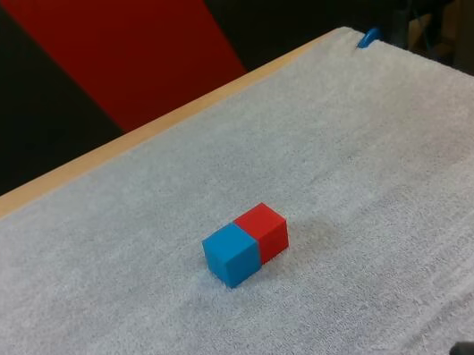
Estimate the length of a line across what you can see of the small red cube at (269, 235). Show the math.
Physical size ≈ 5.1 cm
Endpoints: (251, 208), (280, 252)
Size in pixels = √((280 − 251)² + (252 − 208)²) = 53 px
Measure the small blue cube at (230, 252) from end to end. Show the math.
Physical size ≈ 5.2 cm
Endpoints: (216, 232), (248, 276)
Size in pixels = √((248 − 216)² + (276 − 232)²) = 54 px
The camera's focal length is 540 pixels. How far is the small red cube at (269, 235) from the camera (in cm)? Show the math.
Depth = focal length × physical size ÷ size in pixels = 540 × 5.1 ÷ 53 = 52.0 cm
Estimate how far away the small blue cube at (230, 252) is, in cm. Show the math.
Depth = focal length × physical size ÷ size in pixels = 540 × 5.2 ÷ 54 = 52.0 cm
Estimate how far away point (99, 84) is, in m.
0.955
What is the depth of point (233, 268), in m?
0.499
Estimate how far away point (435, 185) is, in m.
0.587
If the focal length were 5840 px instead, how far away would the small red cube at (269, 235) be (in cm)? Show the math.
Depth = focal length × physical size ÷ size in pixels = 5840 × 5.1 ÷ 53 = 562.0 cm
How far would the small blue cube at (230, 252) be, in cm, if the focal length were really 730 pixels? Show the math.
Depth = focal length × physical size ÷ size in pixels = 730 × 5.2 ÷ 54 = 70.3 cm
